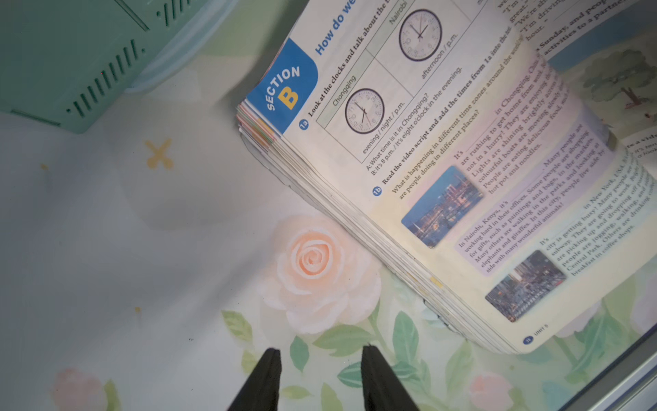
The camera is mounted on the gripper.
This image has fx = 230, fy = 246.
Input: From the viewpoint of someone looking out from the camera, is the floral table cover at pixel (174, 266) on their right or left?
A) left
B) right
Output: A
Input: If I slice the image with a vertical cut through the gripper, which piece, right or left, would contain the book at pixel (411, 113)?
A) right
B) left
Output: A
